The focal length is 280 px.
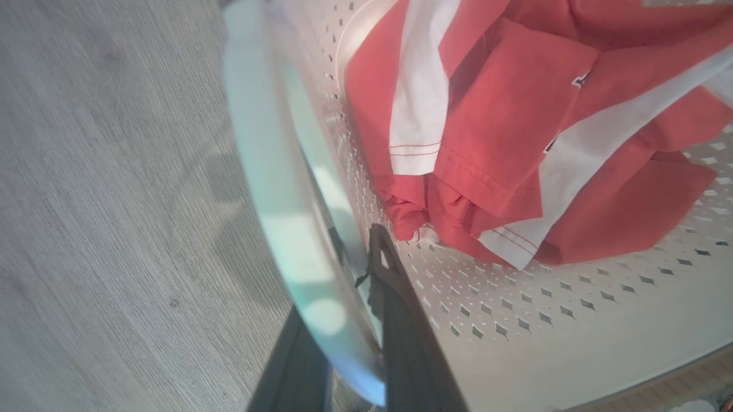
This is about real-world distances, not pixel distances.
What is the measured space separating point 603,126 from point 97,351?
0.504m

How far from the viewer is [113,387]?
0.319 meters

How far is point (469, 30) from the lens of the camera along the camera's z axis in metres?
0.134

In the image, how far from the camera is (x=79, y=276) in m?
0.285

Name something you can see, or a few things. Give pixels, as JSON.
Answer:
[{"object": "laundry basket", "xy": [275, 217]}]

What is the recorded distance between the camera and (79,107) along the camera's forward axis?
9.74 inches

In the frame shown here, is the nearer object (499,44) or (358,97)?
(499,44)

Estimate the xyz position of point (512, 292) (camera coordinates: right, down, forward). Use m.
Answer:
(0.086, 0.056, 0.164)

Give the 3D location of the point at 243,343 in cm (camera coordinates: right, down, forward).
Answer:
(-14.1, 16.9, 32.0)

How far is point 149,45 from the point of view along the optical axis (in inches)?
9.54

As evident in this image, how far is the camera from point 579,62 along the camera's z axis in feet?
0.403

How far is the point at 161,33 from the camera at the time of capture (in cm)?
24.1

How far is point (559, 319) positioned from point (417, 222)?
93 millimetres

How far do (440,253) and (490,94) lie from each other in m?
0.105

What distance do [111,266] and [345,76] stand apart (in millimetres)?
317

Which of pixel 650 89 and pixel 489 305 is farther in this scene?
pixel 489 305

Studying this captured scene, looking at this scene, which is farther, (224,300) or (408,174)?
(224,300)

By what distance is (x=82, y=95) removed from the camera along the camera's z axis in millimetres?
245
